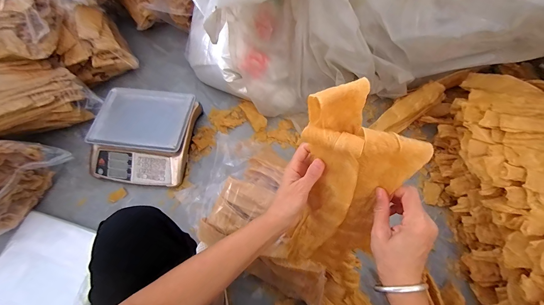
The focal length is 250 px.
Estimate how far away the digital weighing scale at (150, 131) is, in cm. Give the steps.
Edges: (85, 137), (191, 137)
Physical size ≈ 38.8 cm
Size in pixels = 191 - 85 = 106 px
Depth = focal length * physical size / size in pixels = 250 * 38.8 / 106 = 91.5 cm
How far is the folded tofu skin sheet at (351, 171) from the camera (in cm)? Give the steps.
Edges: (362, 77), (362, 250)
Physical size ≈ 26.2 cm
Size in pixels = 250 - 77 = 173 px
Depth = focal length * physical size / size in pixels = 250 * 26.2 / 173 = 37.9 cm
